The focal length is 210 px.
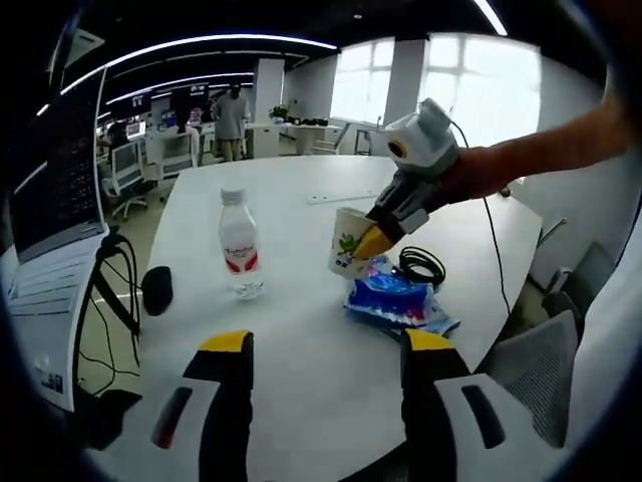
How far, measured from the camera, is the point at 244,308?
0.977 ft

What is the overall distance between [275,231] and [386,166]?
0.928 meters

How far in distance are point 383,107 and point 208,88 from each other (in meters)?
2.946

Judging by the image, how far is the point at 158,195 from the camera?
2.299 meters

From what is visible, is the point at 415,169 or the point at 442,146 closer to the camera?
the point at 442,146

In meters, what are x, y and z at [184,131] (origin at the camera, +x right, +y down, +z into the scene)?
(-1.602, -1.215, 1.728)

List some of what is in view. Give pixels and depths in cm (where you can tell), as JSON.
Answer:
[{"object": "blue snack packet", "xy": [392, 298], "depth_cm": 30.6}, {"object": "coiled black cable", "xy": [422, 264]}, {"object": "water bottle", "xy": [239, 243]}, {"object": "paper cup", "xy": [347, 245], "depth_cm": 25.5}]

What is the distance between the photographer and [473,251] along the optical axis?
50.5 cm

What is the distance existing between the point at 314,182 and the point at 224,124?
2330 mm

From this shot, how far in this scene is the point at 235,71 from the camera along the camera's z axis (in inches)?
167.09

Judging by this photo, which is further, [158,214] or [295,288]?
[158,214]

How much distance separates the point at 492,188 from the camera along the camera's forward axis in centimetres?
20.0

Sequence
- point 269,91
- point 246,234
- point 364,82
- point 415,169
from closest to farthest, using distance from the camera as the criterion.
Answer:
point 415,169 < point 246,234 < point 364,82 < point 269,91

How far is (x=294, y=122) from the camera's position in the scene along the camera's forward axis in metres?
3.339

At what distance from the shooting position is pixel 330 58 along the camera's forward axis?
12.419 ft

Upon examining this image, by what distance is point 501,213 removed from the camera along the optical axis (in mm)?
863

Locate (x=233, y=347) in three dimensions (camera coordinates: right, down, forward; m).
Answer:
(-0.045, 0.051, 0.083)

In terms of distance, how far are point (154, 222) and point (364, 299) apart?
2.461 meters
